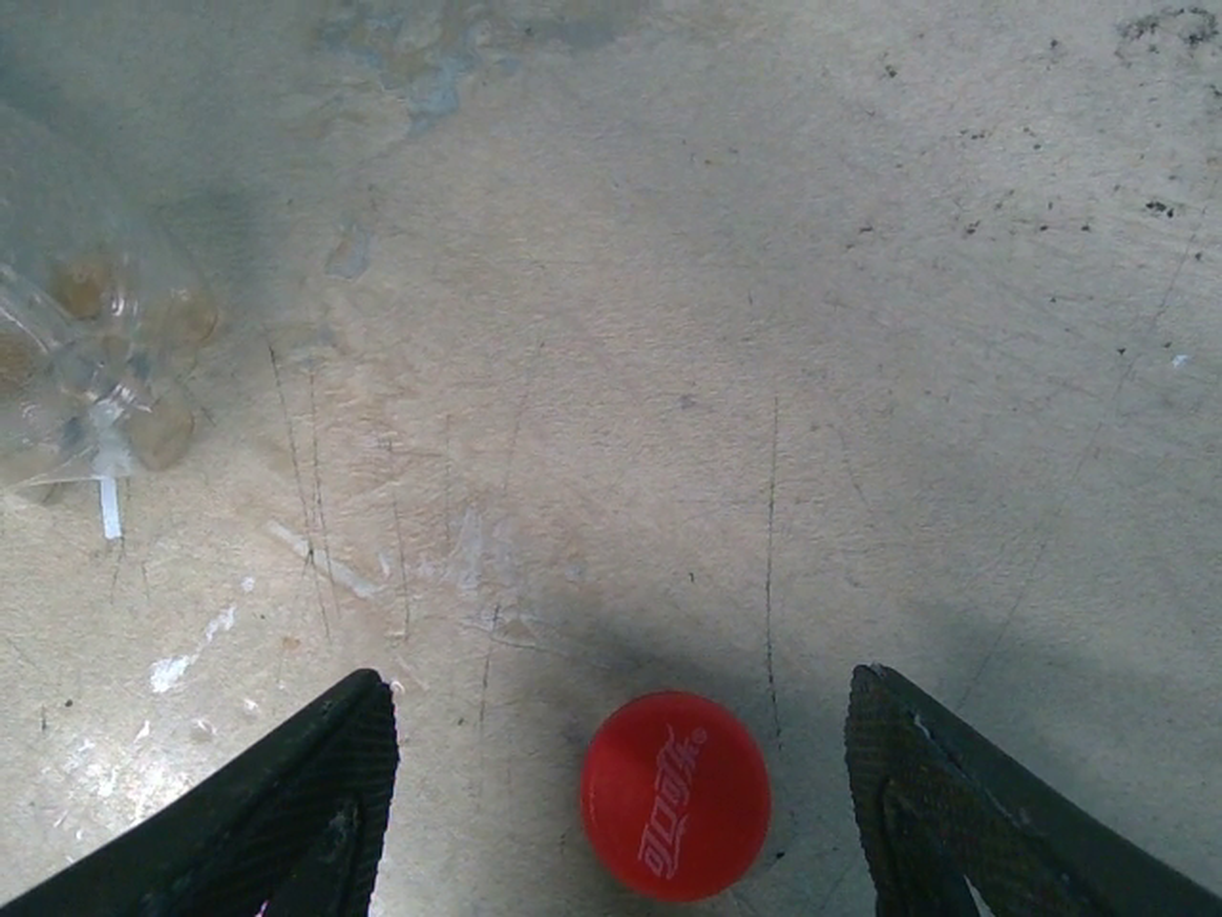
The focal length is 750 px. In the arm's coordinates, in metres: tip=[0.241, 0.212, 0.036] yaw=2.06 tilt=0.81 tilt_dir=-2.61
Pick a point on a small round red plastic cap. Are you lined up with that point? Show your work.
Small round red plastic cap: pixel (676, 797)
Where the gripper would land, going straight down: (630, 708)
Error right in the picture ≈ 0.006 m
Error up in the picture ≈ -0.014 m
Picture right, in the arm's axes = (cos(yaw), sin(yaw)) = (cos(2.06), sin(2.06)) = (-0.470, 0.883)
Picture up, in the arm's axes = (-sin(yaw), cos(yaw)) = (-0.883, -0.470)
Move = error right × picture right + error up × picture up = 0.006 × (-0.470, 0.883) + (-0.014) × (-0.883, -0.470) = (0.010, 0.012) m
New position = tip + move = (0.241, 0.212) + (0.010, 0.012) = (0.251, 0.224) m
Distance to move = √(0.010² + 0.012²) = 0.016 m
Lined up (within 0.02 m)? 0.016 < 0.02, so yes
